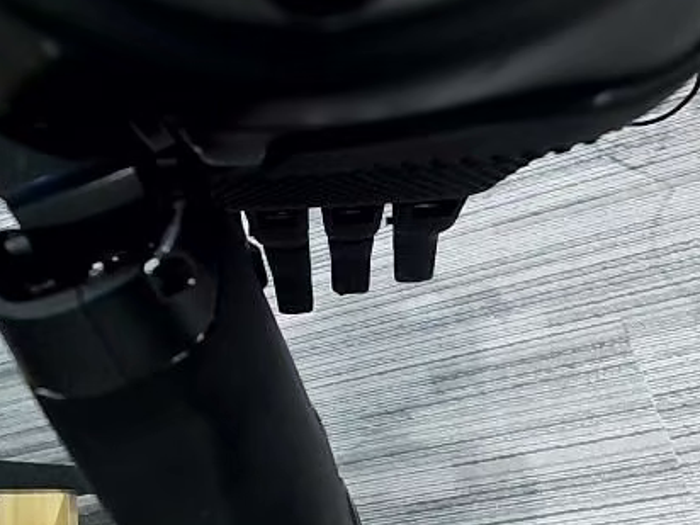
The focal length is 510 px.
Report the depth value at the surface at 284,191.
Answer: 7.1cm, roughly.
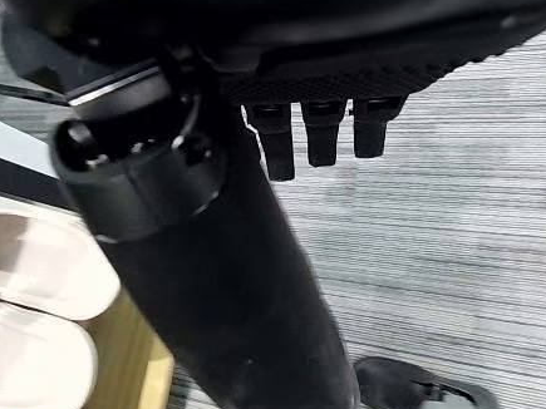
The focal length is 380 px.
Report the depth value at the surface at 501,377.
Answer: 49.6cm, roughly.
